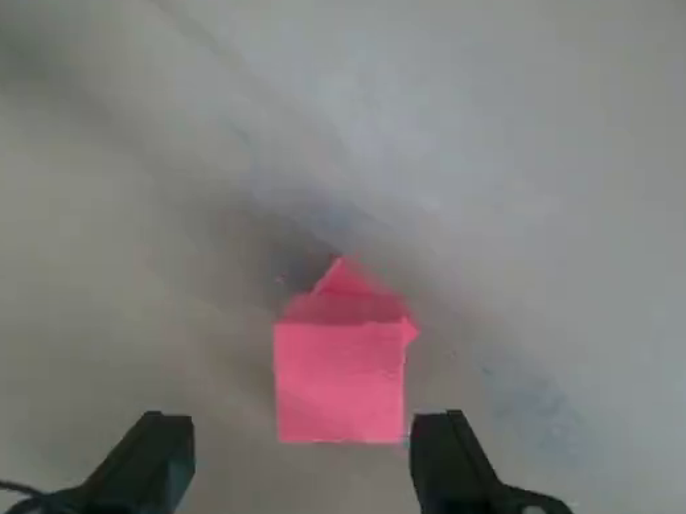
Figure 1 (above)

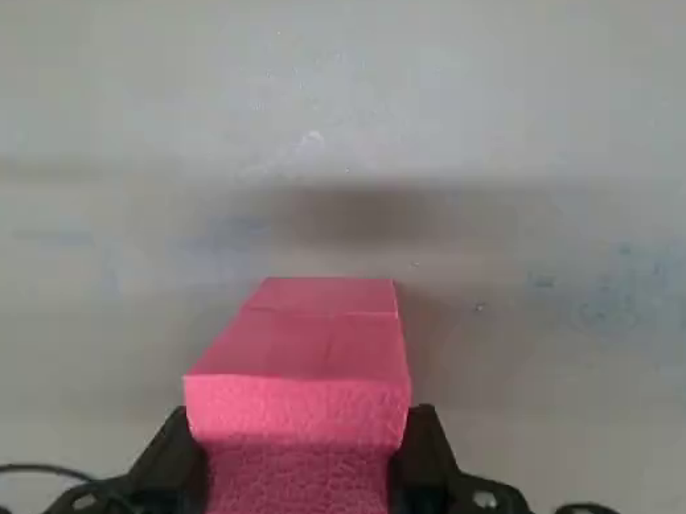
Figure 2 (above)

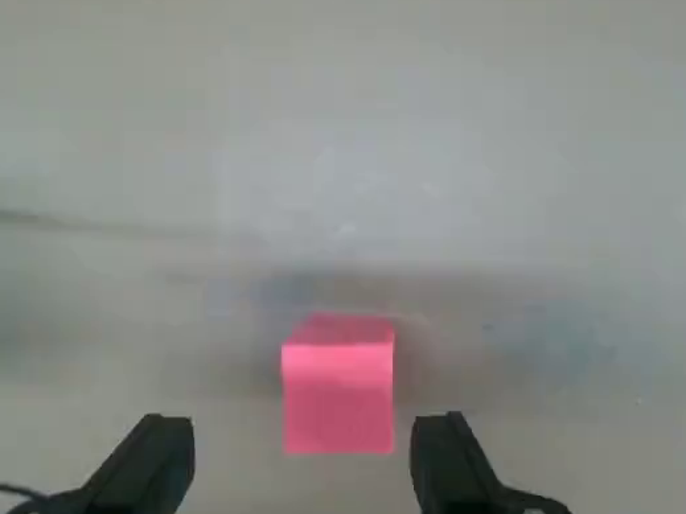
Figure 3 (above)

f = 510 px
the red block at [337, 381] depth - 27 cm
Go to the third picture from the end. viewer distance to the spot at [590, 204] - 35 cm
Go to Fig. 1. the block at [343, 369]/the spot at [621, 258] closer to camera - The block at [343, 369]
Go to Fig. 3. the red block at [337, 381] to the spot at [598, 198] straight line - 25 cm
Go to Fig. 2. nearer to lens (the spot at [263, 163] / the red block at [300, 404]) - The red block at [300, 404]
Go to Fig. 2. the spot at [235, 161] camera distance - 24 cm
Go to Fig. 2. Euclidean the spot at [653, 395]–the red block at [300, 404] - 22 cm
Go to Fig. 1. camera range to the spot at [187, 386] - 37 cm
